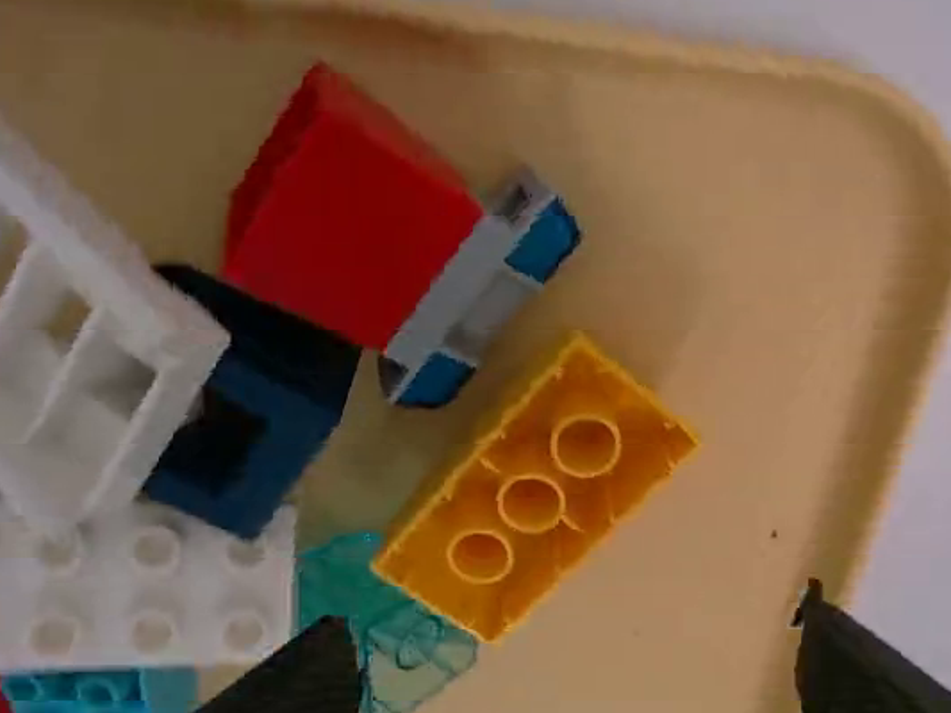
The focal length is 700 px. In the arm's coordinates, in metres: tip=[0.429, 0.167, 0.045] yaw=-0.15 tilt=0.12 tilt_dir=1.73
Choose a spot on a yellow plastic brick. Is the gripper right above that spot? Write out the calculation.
Yellow plastic brick: at (577, 448)
Going straight down, the gripper lands at: (584, 491)
Offset right in the picture ≈ -0.001 m
Offset up in the picture ≈ 0.010 m
Picture right, in the arm's axes = (cos(yaw), sin(yaw)) = (cos(-0.15), sin(-0.15)) = (0.989, -0.149)
Picture up, in the arm's axes = (-sin(yaw), cos(yaw)) = (0.149, 0.989)
Move = offset right × picture right + offset up × picture up = -0.001 × (0.989, -0.149) + 0.010 × (0.149, 0.989) = (0.001, 0.010) m
Goal = tip + move = (0.429, 0.167) + (0.001, 0.010) = (0.430, 0.177) m
Distance to move = √(0.001² + 0.010²) = 0.010 m
Lined up (within 0.02 m)? 0.010 < 0.02, so yes
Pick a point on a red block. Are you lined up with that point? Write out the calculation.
Red block: at (350, 213)
Going straight down, the gripper lands at: (584, 491)
Offset right in the picture ≈ -0.038 m
Offset up in the picture ≈ 0.055 m
Picture right, in the arm's axes = (cos(yaw), sin(yaw)) = (cos(-0.15), sin(-0.15)) = (0.989, -0.149)
Picture up, in the arm's axes = (-sin(yaw), cos(yaw)) = (0.149, 0.989)
Move = offset right × picture right + offset up × picture up = -0.038 × (0.989, -0.149) + 0.055 × (0.149, 0.989) = (-0.029, 0.060) m
Goal = tip + move = (0.429, 0.167) + (-0.029, 0.060) = (0.400, 0.227) m
Distance to move = √((-0.029)² + 0.060²) = 0.067 m
Lined up (within 0.02 m)? 0.067 ≥ 0.02, so no
